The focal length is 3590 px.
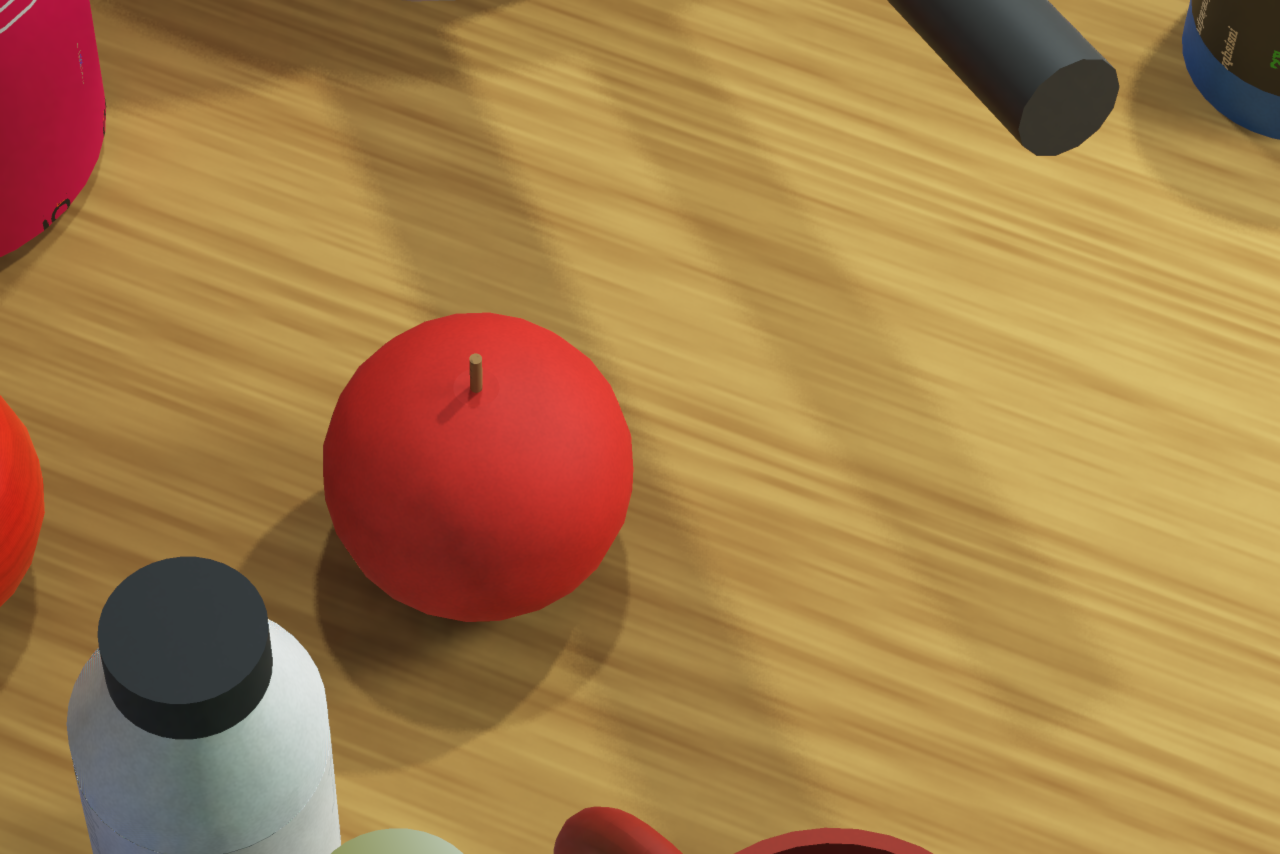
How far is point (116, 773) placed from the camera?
64.4cm

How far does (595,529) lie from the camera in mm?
722

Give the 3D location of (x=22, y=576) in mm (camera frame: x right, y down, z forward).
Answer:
(-126, 31, 733)

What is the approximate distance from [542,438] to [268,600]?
0.08 m

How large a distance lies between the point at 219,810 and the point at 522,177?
0.22 metres

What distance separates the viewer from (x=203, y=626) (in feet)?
2.08

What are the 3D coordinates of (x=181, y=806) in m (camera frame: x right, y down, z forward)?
(-0.082, 0.068, 0.643)

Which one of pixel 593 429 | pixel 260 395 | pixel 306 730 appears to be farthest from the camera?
pixel 260 395

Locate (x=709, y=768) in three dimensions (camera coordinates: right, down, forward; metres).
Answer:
(0.014, 0.070, 0.735)

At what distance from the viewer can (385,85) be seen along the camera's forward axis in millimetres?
830

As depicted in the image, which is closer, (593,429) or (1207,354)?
(593,429)

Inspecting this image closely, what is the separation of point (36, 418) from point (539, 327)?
0.392 ft

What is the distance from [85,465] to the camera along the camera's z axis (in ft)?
2.53

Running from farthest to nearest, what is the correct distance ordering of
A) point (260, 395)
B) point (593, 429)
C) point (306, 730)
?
point (260, 395) > point (593, 429) > point (306, 730)

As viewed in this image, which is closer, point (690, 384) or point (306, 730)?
point (306, 730)

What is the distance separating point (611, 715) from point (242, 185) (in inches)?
6.27

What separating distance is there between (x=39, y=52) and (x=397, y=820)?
7.03 inches

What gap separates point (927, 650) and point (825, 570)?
2.8 cm

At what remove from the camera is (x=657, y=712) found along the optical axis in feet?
2.43

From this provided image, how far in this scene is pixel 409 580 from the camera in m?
0.72

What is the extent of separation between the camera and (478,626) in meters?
0.75

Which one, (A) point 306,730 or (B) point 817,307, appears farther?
(B) point 817,307

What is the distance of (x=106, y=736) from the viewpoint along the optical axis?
2.110 ft
